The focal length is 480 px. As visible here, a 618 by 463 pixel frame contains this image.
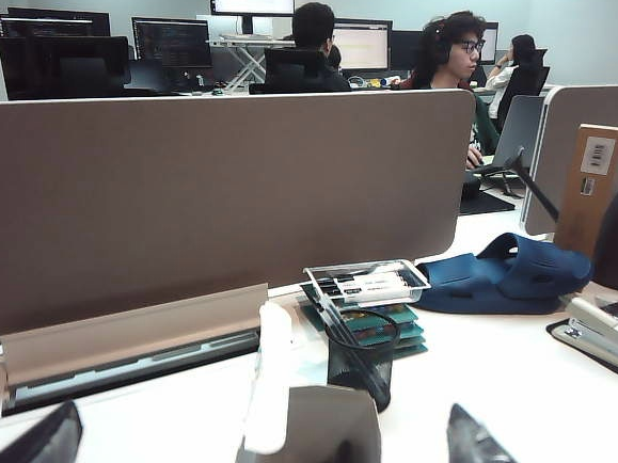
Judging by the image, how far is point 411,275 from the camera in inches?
30.00

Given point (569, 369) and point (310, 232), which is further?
point (310, 232)

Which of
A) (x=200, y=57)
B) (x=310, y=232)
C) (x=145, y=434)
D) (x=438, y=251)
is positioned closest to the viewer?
(x=145, y=434)

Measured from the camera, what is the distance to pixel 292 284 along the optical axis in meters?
0.849

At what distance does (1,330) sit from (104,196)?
0.231 m

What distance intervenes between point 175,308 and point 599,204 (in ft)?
2.374

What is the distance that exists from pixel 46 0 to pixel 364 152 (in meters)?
4.721

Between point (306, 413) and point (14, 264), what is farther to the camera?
point (14, 264)

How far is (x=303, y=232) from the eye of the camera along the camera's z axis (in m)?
0.817

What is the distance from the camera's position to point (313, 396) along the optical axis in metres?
0.362

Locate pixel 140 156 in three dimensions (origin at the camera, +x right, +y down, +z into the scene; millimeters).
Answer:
(-229, -102, 658)

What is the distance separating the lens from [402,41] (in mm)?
5181

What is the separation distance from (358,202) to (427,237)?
0.188 m

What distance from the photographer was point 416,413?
594mm

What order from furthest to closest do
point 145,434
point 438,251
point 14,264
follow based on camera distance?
point 438,251 > point 14,264 > point 145,434

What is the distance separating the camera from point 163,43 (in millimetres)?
4000

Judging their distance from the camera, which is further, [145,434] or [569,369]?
[569,369]

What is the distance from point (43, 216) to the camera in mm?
634

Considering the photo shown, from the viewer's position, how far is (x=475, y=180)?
140.2 centimetres

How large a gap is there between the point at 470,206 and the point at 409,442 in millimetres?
917

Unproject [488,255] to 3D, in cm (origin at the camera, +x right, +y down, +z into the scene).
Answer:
(31.9, 4.3, 86.6)

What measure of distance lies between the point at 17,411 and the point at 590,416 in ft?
2.272

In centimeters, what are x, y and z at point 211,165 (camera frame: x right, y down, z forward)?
(-14.2, -9.6, 70.5)
